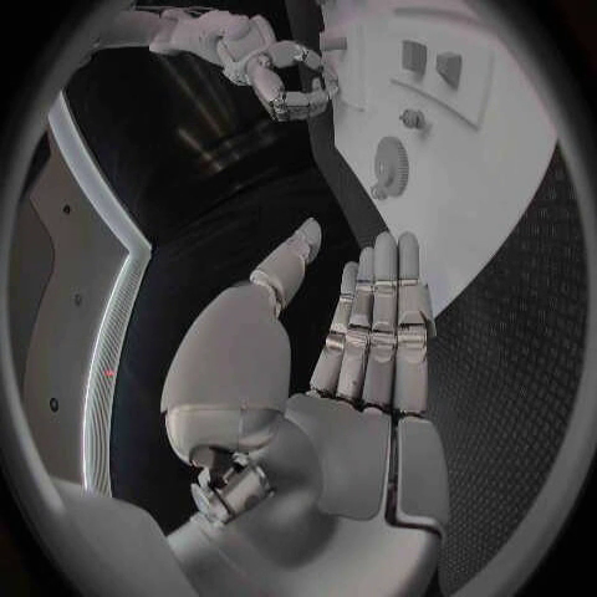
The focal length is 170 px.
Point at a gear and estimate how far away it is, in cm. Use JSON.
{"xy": [393, 163], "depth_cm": 15.2}
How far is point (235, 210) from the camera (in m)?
1.678
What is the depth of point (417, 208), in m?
0.153
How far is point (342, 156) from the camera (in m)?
0.346
